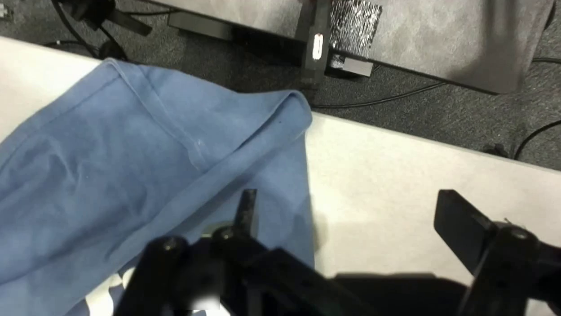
**Which one is less deep in the scene, point 210,215 or point 528,149?**
Point 210,215

**Say which is more distant from the camera: point 232,284 or point 85,287.**
Point 85,287

**Point 18,180 — depth, in cm?**
34.0 cm

**How far away does point 126,300 sit from the point where this was shot, in cm?**
8.5 cm

**Please report the distance between the lens and point 173,300. (in cm)**
8.8 cm

**How much distance lies between point 528,149 and point 18,180, point to point, in cm?**
127.9 cm

**Give me the direct distance from point 126,300 to point 232,284. (in cm)**
3.9 cm

